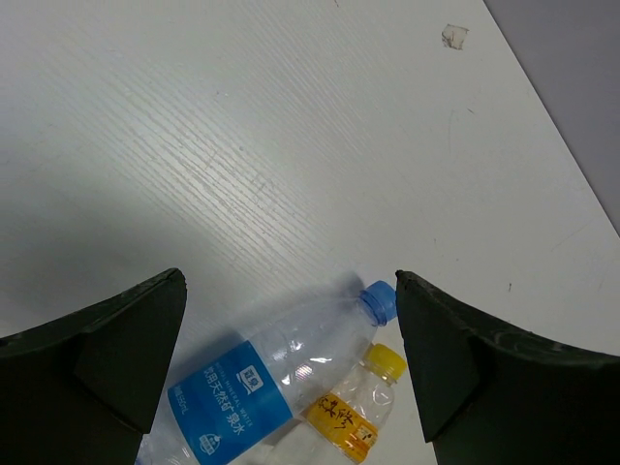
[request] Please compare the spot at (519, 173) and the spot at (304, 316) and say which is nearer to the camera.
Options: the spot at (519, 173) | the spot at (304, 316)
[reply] the spot at (304, 316)
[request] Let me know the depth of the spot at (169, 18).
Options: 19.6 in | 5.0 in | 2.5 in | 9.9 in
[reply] 9.9 in
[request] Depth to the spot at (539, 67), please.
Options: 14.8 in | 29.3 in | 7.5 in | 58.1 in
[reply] 14.8 in
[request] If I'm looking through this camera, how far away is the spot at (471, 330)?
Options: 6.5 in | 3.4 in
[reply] 3.4 in
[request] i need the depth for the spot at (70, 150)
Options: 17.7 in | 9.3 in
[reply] 9.3 in
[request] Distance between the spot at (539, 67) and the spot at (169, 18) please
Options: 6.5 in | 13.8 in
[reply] 13.8 in
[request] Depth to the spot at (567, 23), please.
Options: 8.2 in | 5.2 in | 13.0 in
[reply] 13.0 in
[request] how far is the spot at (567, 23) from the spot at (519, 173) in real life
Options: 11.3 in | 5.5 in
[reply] 5.5 in
